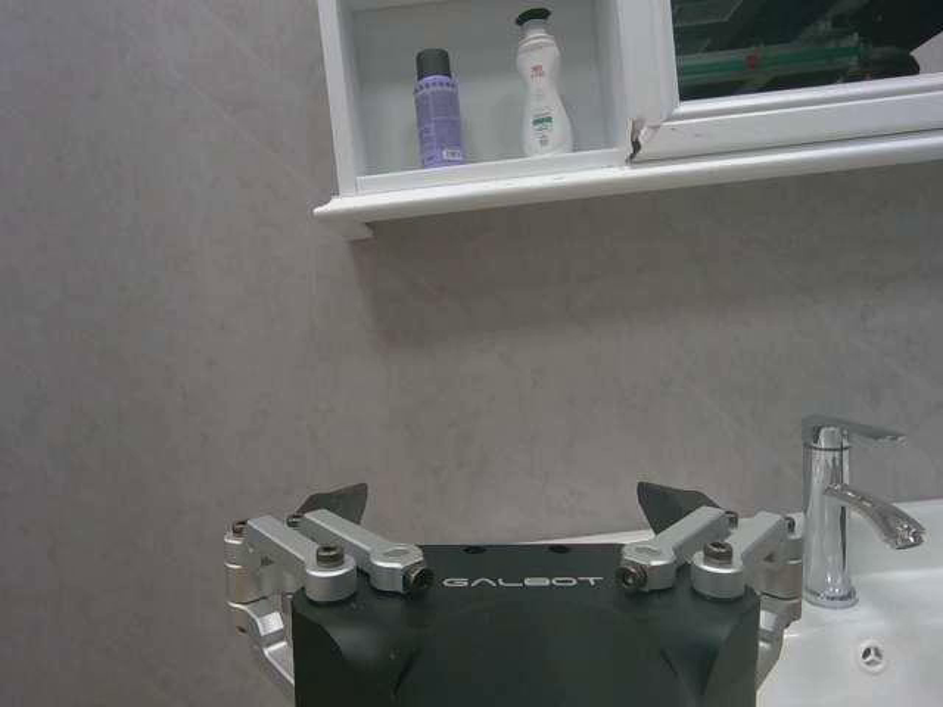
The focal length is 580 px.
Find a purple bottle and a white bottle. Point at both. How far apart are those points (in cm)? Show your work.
Purple bottle: pixel (436, 89), depth ≈ 56.2 cm
White bottle: pixel (548, 131), depth ≈ 56.2 cm
Offset in the image plane ≈ 11.7 cm
Depth offset = 56.2 - 56.2 = 0.0 cm
Straight-line distance = √(offset in the image plane² + depth offset²) = √(11.7² + 0.0²) = 11.7 cm
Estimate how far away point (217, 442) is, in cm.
67.4
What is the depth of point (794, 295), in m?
0.650
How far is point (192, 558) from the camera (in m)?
0.684
